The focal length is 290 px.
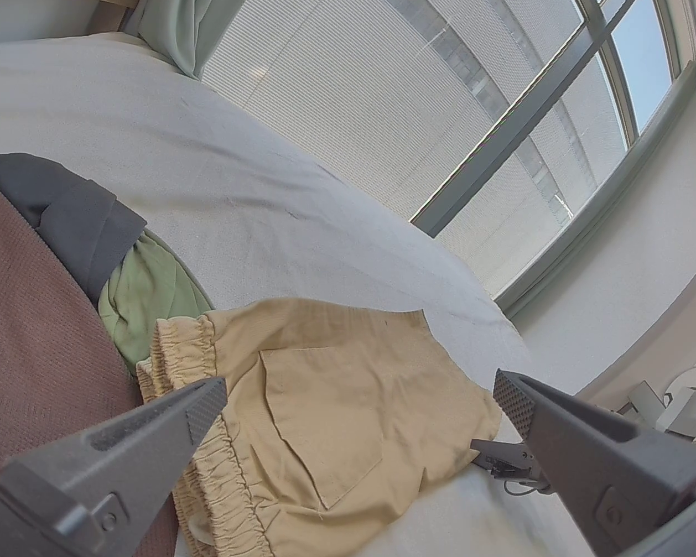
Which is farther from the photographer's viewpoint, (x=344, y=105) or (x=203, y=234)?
(x=344, y=105)

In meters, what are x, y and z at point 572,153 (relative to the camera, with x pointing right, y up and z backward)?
(1.425, 0.745, -1.399)

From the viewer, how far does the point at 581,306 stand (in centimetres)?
163.8

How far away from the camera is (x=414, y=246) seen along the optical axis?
41.29 inches

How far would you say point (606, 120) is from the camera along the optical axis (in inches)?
50.95

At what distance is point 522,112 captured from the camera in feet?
3.836

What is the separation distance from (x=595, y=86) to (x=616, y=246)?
1.074 meters

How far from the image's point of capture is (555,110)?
118.5cm

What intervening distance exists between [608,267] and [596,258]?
4.46 inches

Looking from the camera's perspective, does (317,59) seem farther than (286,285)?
Yes

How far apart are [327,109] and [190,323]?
1.191 m

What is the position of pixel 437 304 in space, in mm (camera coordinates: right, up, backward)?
(232, -71, -734)

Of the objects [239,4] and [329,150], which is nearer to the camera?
[239,4]

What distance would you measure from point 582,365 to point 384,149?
186.1 cm

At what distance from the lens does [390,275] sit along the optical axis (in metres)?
0.665

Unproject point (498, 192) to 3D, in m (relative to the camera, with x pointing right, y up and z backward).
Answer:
(0.856, 0.472, -1.459)

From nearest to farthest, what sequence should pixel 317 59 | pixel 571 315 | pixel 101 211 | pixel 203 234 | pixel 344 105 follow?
pixel 101 211
pixel 203 234
pixel 317 59
pixel 344 105
pixel 571 315

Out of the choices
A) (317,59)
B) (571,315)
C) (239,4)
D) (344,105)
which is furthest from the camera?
(571,315)

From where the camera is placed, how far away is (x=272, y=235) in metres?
0.437

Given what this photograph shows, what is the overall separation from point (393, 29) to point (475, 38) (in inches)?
16.38

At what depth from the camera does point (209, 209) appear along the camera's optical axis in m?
0.362

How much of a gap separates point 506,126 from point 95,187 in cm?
163.6

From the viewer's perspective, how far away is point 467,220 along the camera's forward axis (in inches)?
60.86
